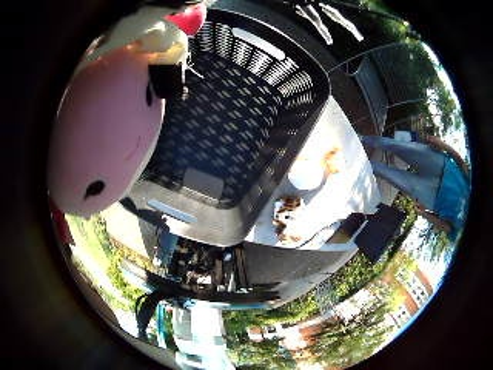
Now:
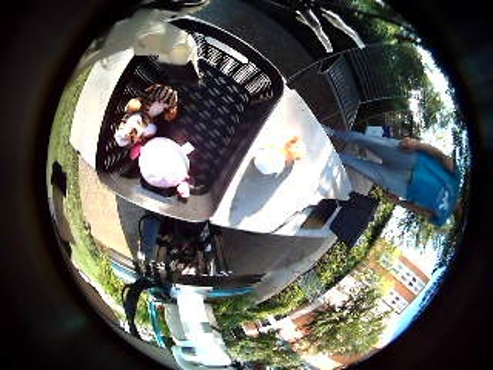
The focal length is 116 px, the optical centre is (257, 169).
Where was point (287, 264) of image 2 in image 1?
[304, 274]
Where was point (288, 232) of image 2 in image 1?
[314, 246]
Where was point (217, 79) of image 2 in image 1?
[247, 79]
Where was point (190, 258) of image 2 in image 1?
[207, 268]
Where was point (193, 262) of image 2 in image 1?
[210, 271]
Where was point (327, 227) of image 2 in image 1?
[352, 241]
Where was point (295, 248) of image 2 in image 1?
[314, 259]
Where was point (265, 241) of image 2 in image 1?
[286, 251]
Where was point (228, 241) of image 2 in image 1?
[249, 252]
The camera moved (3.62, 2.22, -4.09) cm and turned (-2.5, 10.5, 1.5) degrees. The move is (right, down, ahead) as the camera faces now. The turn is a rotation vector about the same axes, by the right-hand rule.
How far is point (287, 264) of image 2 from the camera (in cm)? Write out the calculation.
Match in image 1: (304, 274)
Lens distortion: too large to triangulate
Depth: about 202.0 cm
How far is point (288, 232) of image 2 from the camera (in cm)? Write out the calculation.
Match in image 1: (314, 246)
Lens distortion: too large to triangulate
Depth: about 65.8 cm
